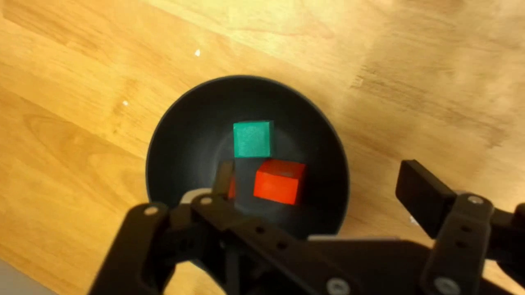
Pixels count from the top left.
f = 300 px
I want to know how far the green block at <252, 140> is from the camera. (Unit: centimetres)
Around 27.2 cm.
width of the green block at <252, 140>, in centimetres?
I'd put it at 3.5 cm.
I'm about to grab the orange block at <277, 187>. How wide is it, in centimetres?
Close to 3.9 cm.
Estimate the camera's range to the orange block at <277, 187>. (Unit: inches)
Approximately 10.1 in.
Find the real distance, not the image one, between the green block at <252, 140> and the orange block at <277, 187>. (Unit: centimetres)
Close to 4.9 cm.
